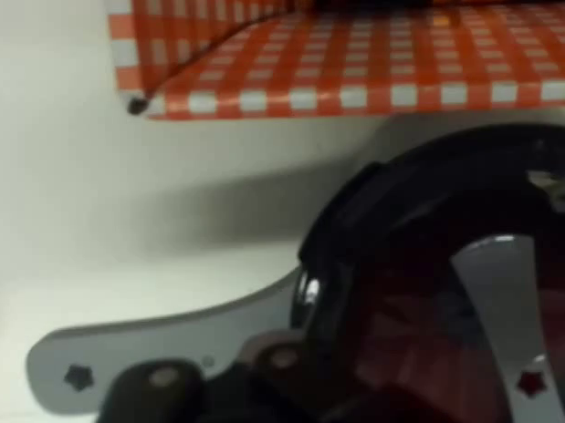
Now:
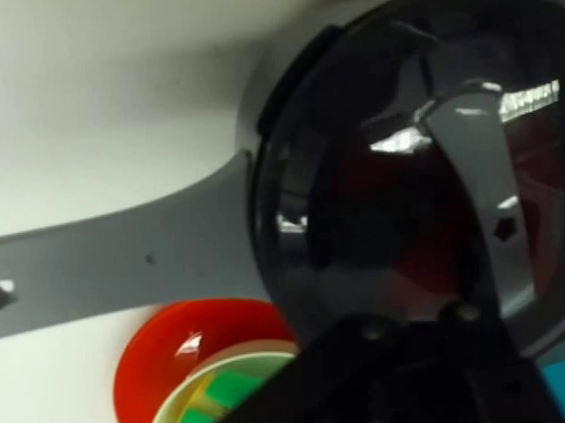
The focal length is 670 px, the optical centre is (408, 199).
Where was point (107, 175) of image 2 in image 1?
[203, 276]
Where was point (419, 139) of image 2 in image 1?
moved
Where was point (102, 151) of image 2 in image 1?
[200, 252]
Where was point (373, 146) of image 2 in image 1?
moved
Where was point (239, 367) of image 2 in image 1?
out of view
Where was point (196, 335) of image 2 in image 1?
out of view
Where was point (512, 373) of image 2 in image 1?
on the gripper
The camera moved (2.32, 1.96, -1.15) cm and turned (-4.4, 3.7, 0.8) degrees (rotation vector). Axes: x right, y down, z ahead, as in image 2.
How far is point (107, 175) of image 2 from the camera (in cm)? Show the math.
Same point in image 1: (203, 276)
Lens distortion: small
Corrected for the turn = (203, 276) rotated by (4.4, -3.7, -0.8) degrees = (157, 229)
Disparity in y = 229 - 175 = 54 px
Pixels from centre = 229 - 199 = 30 px
Depth = (focal length · move down - pixels from centre · move ahead) / disparity = (670 · 1.96 - 30 · (-1.15)) / 54 = (1313.2 - (-34.5)) / 54 = 1347.7 / 54 = 25.0 cm
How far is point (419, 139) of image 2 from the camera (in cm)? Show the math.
Same point in image 1: it moved, so can't triangulate
Depth by eye ≈ 15.6 cm
